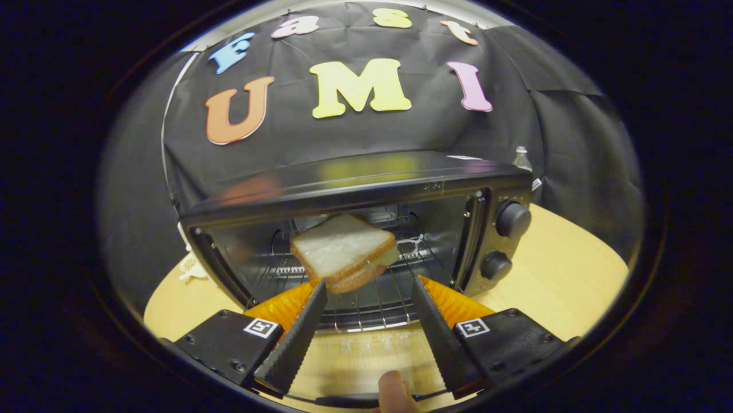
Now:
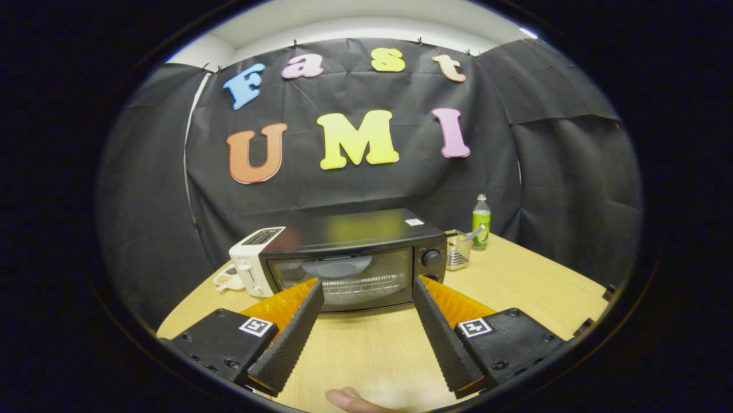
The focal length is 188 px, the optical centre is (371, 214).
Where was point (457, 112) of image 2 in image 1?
[474, 68]
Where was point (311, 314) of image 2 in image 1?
on the gripper
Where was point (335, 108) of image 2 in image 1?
[331, 57]
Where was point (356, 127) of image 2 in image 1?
[357, 73]
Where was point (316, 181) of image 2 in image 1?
[307, 133]
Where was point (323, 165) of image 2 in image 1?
[316, 113]
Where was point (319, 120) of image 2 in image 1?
[313, 69]
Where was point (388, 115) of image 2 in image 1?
[396, 63]
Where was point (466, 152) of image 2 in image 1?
[488, 108]
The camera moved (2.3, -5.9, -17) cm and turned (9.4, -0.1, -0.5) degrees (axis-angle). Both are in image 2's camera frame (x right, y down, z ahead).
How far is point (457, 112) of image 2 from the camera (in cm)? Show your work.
In image 1: (474, 68)
Lens distortion: too large to triangulate
Depth by eye ≈ 76.0 cm
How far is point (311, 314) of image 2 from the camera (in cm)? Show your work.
In image 1: it moves with the camera, so can't triangulate
Depth by eye ≈ 10.7 cm
